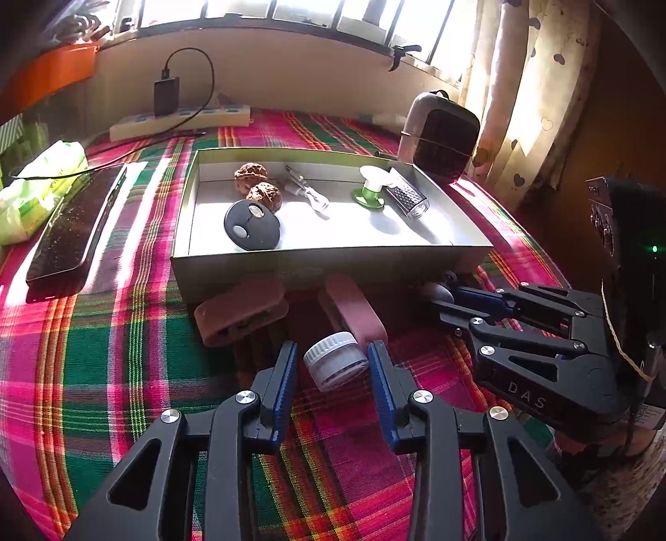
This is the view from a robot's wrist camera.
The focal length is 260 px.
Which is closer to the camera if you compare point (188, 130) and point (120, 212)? point (120, 212)
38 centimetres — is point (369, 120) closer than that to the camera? No
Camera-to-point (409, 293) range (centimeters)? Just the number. 18.1
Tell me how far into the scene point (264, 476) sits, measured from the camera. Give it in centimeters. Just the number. 8.6
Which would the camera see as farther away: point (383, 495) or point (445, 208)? point (445, 208)
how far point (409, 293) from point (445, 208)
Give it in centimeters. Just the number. 12.1
